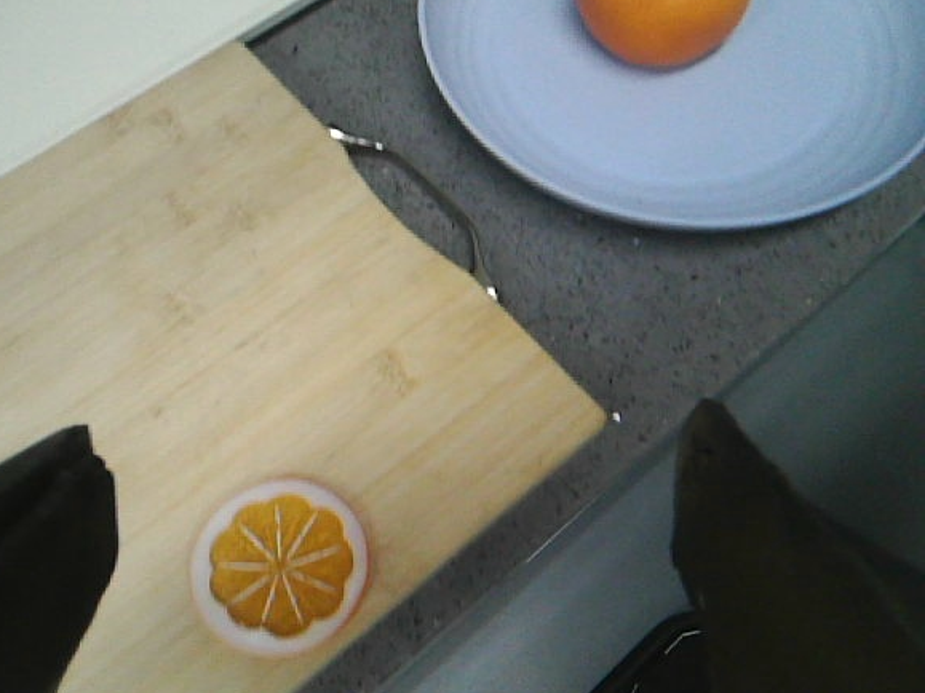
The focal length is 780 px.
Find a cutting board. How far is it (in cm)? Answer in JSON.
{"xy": [187, 285], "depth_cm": 30.6}
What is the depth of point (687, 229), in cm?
30.6
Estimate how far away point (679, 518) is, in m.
0.10
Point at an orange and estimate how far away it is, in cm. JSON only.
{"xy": [660, 21], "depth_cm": 32.0}
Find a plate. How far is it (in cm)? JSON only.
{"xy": [794, 118], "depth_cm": 34.7}
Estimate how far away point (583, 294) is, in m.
0.32
